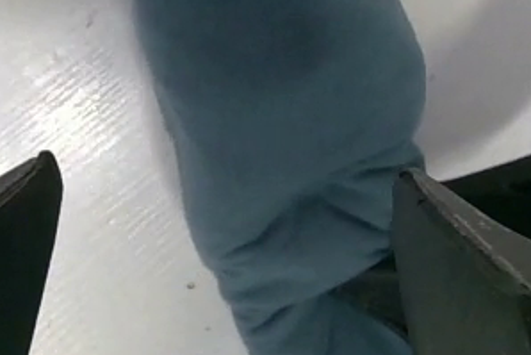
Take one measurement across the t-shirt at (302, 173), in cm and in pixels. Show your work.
True span ~ 7.4 cm
Endpoints: (184, 205), (414, 143)
Span in the image = sqrt((414 - 184)**2 + (205 - 143)**2) = 238 px
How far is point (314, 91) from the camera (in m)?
0.20
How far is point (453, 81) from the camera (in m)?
0.28
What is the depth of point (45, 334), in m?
0.25
